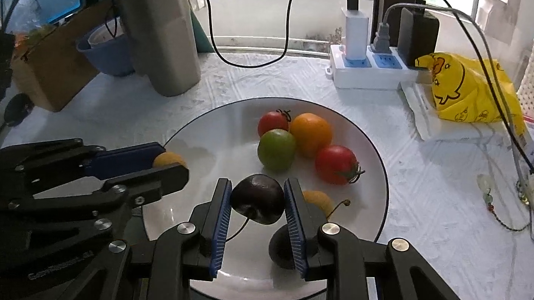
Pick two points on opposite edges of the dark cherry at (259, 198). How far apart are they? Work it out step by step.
True size ≈ 2.4 cm
Opposite edges: (249, 219), (270, 177)
Size in the image = √((270 - 249)² + (219 - 177)²) = 47 px
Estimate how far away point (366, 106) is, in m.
0.234
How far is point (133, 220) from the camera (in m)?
0.167
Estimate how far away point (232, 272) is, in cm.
12.7
